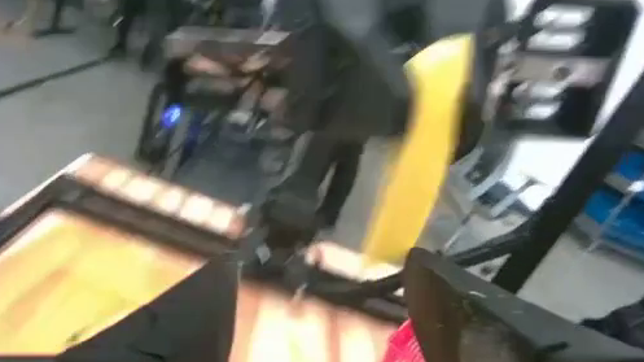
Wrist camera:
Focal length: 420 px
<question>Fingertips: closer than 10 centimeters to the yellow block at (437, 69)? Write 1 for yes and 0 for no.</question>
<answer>1</answer>
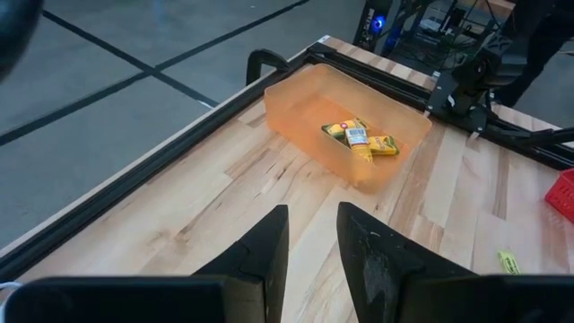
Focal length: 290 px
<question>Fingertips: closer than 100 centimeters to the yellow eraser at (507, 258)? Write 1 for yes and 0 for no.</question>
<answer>1</answer>
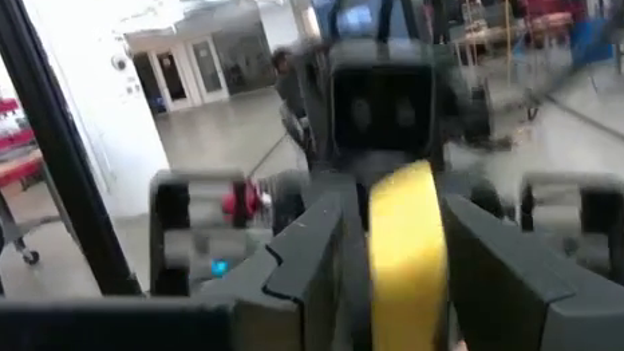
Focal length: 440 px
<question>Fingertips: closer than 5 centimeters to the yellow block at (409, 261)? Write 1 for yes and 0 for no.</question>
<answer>1</answer>
